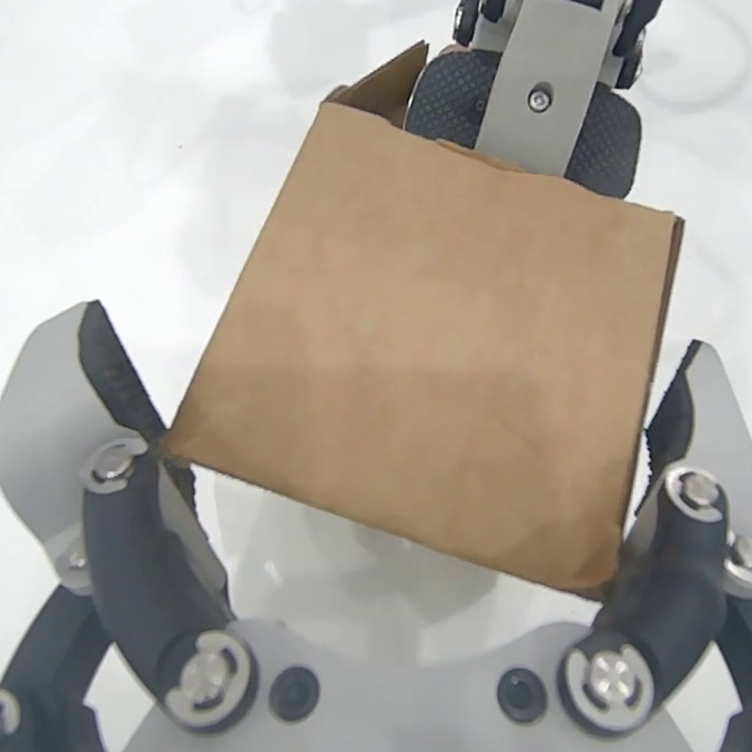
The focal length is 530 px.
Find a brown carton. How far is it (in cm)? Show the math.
Pixel: (449, 348)
Edges: (256, 245), (648, 387)
Span in the image = √((648 − 256)² + (387 − 245)²) = 417 px
Physical span ≈ 8.1 cm
Distance = focal length × physical span / span in the image = 530 × 8.1 / 417 = 10.3 cm
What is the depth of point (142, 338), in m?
0.18
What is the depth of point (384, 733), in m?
0.05
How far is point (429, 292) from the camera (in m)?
0.10
